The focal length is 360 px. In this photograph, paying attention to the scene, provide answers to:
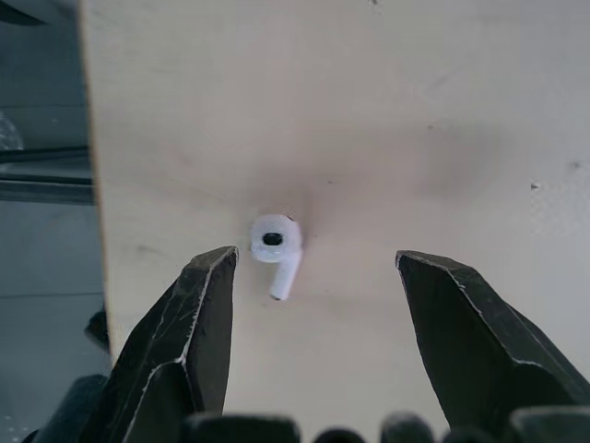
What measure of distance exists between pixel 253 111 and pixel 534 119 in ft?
0.263

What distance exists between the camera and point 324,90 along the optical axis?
98 mm

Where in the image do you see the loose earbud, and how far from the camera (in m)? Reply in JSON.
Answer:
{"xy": [275, 247], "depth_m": 0.113}

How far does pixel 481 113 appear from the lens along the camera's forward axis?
0.101 meters

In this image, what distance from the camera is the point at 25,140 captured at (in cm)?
76.6

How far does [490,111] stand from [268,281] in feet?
0.273

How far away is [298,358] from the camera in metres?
0.126

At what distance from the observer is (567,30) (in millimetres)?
95

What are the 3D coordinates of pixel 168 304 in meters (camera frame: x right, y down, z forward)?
(-0.025, 0.016, 0.071)

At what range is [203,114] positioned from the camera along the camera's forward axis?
0.100m

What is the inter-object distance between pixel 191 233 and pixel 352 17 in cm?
7.6

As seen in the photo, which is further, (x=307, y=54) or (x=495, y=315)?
(x=307, y=54)

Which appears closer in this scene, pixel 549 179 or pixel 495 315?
pixel 495 315

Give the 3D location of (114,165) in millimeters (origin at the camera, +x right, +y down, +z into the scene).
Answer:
(-53, -17, 105)

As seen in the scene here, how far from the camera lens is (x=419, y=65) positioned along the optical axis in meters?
0.097

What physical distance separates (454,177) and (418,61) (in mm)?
35

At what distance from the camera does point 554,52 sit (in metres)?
0.096

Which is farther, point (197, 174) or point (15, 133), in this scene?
point (15, 133)
